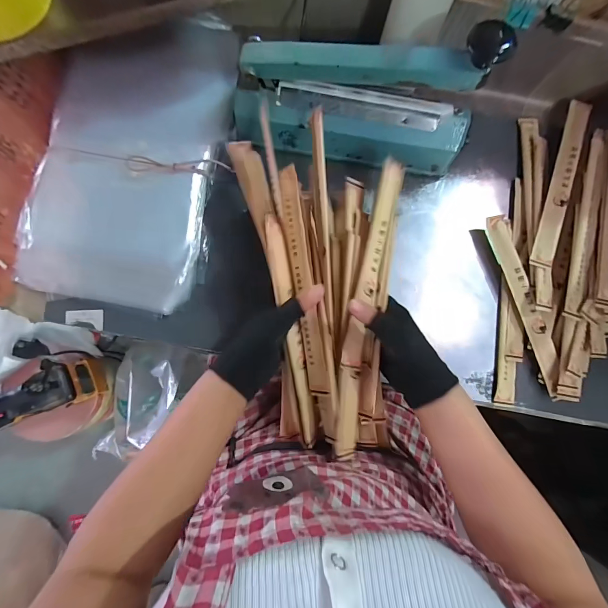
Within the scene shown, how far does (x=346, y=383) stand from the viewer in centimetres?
37.4

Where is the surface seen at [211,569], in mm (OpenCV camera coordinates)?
(-55, 157, 187)

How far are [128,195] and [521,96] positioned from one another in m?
0.594

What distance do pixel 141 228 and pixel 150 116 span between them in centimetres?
18.2

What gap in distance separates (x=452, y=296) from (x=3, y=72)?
0.619m

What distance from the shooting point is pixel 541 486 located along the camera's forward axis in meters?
0.833

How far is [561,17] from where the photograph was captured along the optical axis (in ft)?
1.220

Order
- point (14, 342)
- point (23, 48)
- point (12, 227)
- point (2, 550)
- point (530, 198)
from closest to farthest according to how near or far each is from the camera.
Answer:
point (23, 48) → point (12, 227) → point (530, 198) → point (14, 342) → point (2, 550)

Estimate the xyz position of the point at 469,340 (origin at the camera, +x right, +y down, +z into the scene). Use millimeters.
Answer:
(235, 52, 448)

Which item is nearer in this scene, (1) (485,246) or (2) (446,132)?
(2) (446,132)

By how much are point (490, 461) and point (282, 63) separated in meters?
0.465

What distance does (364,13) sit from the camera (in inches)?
16.36

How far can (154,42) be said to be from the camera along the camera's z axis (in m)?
0.454

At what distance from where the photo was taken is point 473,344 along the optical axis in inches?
17.62

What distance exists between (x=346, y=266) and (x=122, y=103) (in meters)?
0.399

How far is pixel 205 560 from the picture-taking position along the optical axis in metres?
0.193

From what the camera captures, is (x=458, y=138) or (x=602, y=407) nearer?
(x=458, y=138)

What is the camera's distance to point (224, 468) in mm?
387

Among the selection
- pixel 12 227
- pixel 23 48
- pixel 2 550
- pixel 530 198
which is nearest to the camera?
pixel 23 48

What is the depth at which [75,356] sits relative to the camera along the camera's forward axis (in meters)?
0.699

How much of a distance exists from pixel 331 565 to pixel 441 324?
0.339 meters

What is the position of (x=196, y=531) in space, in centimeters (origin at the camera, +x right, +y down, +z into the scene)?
(-7.6, 16.1, 22.3)
